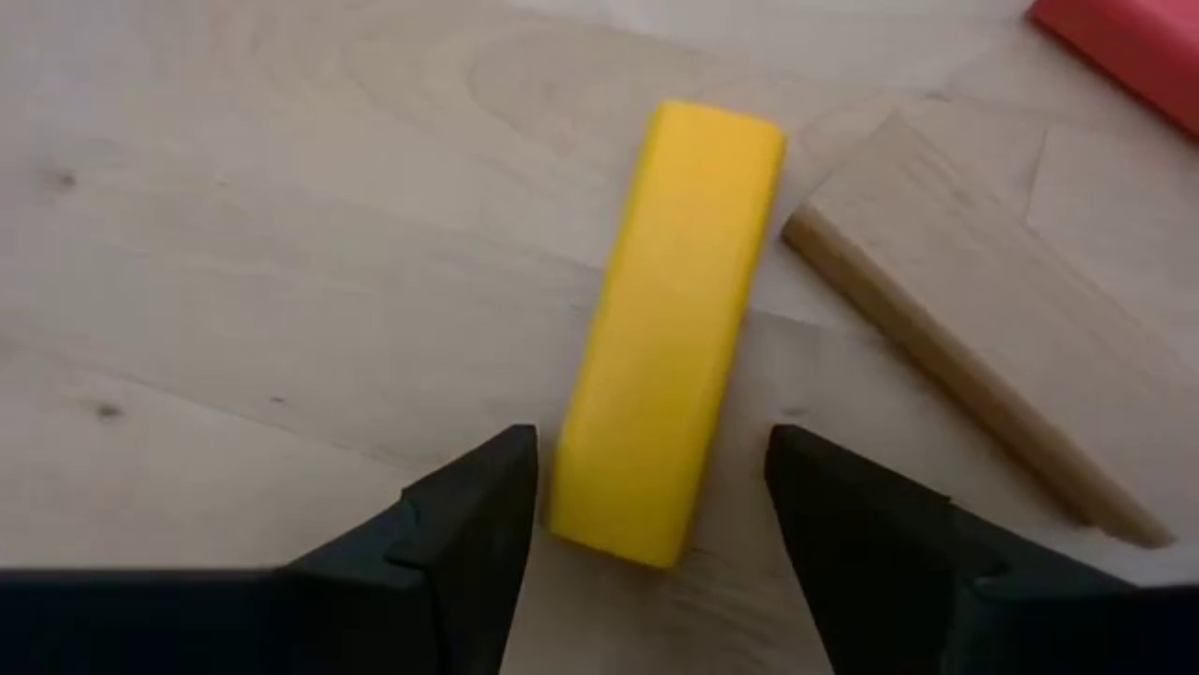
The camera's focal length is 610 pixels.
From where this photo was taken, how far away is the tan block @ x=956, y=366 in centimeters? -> 9.3
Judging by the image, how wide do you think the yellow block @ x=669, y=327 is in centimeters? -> 2.3
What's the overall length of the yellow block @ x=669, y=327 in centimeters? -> 7.3
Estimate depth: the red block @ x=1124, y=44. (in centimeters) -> 9.9
